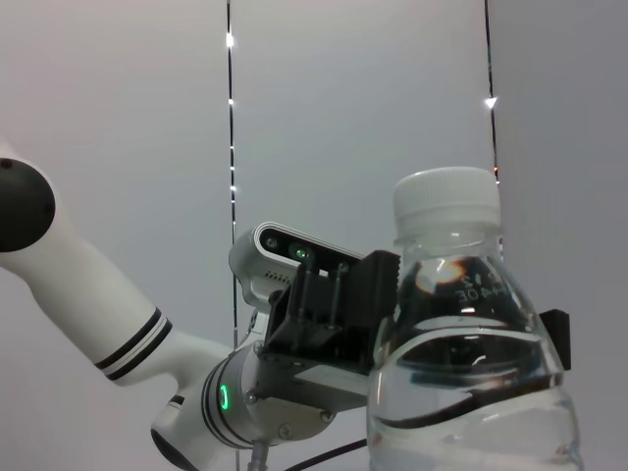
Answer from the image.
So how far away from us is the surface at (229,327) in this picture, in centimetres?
82
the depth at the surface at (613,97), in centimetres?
69
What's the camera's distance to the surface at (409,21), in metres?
0.92
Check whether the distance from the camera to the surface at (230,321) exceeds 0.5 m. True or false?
True
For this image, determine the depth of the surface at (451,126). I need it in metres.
0.92
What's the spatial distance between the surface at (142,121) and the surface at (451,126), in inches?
18
